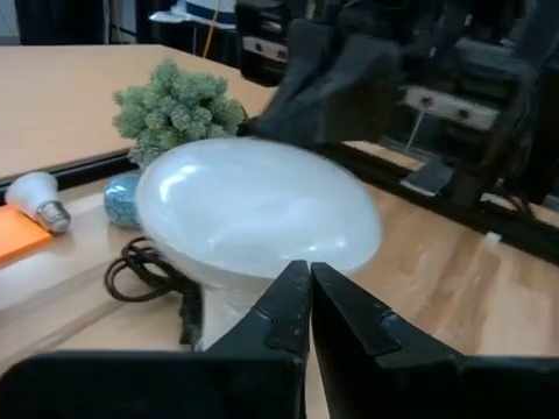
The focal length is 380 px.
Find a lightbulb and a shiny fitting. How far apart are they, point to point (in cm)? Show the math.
Lightbulb: pixel (32, 196), depth ~ 36.1 cm
Shiny fitting: pixel (52, 215), depth ~ 35.9 cm
Offset in the image plane ~ 2.9 cm
Depth offset = 36.1 - 35.9 = 0.2 cm
Distance = sqrt(offset in the image plane**2 + depth offset**2) = sqrt(2.9**2 + 0.2**2) = 2.9 cm
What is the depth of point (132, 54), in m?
1.13
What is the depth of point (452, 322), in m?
0.34
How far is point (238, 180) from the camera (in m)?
0.15
